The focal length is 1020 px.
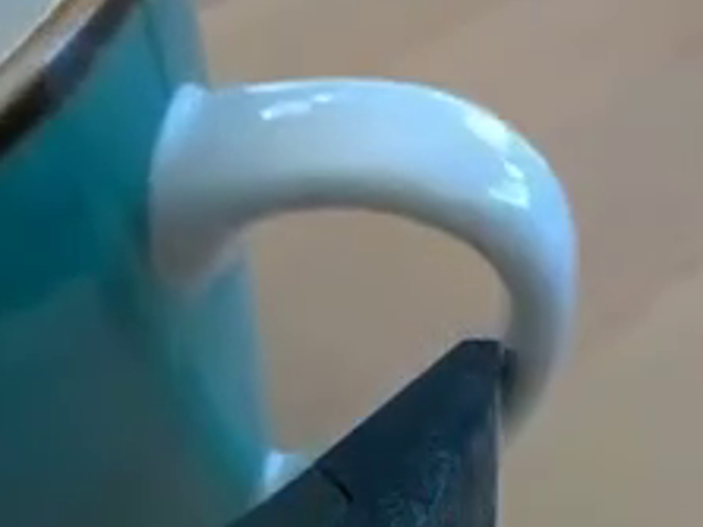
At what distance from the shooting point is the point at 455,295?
0.214 m

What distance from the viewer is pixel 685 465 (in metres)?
0.184

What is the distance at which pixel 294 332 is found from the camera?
0.701 feet

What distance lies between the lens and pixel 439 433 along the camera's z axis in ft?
0.265

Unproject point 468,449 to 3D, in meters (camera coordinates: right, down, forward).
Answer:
(0.009, 0.014, 0.080)

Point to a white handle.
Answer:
[433, 197]

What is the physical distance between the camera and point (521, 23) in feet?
0.869

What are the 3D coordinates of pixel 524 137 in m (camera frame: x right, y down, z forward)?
(0.042, -0.030, 0.239)

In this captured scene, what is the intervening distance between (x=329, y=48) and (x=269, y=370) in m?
0.096

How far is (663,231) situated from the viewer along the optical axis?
0.713 ft

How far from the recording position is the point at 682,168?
0.227 m

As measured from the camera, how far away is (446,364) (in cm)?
9.8
